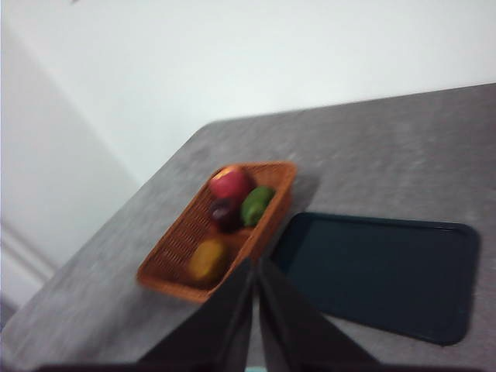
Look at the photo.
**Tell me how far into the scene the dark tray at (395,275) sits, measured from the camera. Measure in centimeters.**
Approximately 43.3 centimeters

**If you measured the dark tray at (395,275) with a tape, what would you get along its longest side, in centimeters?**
Approximately 25.7 centimeters

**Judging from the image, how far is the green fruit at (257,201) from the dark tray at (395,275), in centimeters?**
Approximately 23.5 centimeters

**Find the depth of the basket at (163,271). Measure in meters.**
Approximately 0.585 meters

